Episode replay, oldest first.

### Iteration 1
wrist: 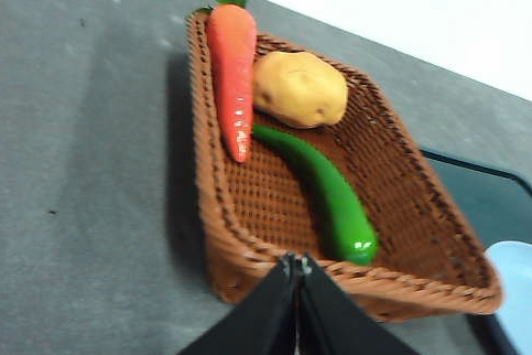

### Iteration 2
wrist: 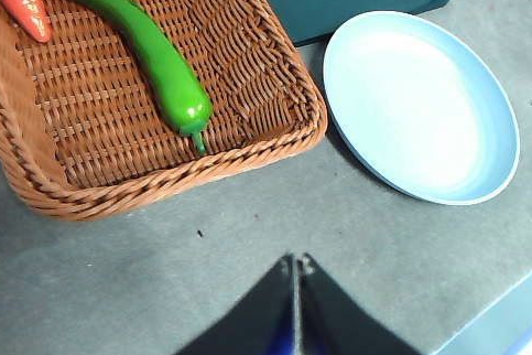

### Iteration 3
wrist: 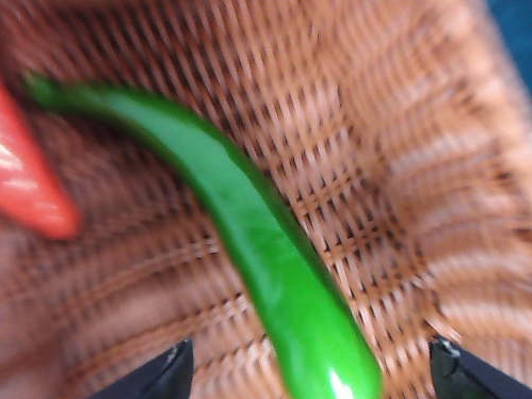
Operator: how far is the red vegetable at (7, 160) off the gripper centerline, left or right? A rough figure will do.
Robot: Left by 100 millimeters
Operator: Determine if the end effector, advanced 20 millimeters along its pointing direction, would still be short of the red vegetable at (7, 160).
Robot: Yes
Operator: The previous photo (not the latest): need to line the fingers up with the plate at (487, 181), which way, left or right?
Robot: Right
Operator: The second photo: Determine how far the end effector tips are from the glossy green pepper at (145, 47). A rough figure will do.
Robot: 251 millimeters
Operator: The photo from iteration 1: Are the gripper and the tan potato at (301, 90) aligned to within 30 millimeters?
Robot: Yes
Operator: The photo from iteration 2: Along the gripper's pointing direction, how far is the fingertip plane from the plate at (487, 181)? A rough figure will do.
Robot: 292 millimeters
